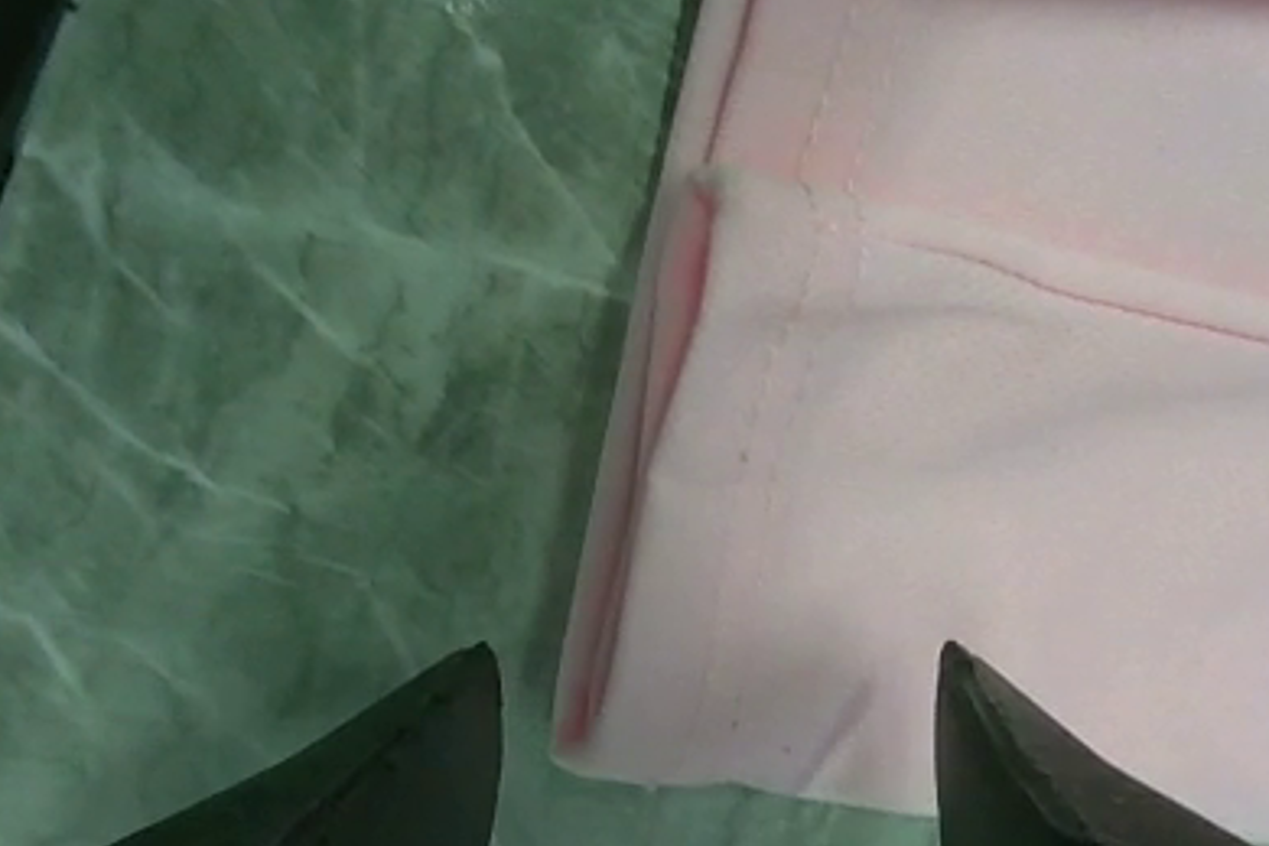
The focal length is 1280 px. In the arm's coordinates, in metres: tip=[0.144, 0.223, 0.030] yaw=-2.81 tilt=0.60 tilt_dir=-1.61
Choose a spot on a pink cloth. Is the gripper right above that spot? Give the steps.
Pink cloth: pixel (1205, 297)
Spot straight below the gripper: (681, 623)
Error right in the picture ≈ 0.074 m
Error up in the picture ≈ 0.039 m
Picture right, in the arm's axes = (cos(yaw), sin(yaw)) = (cos(-2.81), sin(-2.81)) = (-0.946, -0.326)
Picture up, in the arm's axes = (-sin(yaw), cos(yaw)) = (0.326, -0.946)
Move = error right * picture right + error up * picture up = 0.074 * (-0.946, -0.326) + 0.039 * (0.326, -0.946) = (-0.057, -0.061) m
Goal = tip + move = (0.144, 0.223) + (-0.057, -0.061) = (0.087, 0.162) m
Length of the move = sqrt((-0.057)^2 + (-0.061)^2) = 0.083 m
Lined up (within 0.02 m)? 0.083 >= 0.02, so no
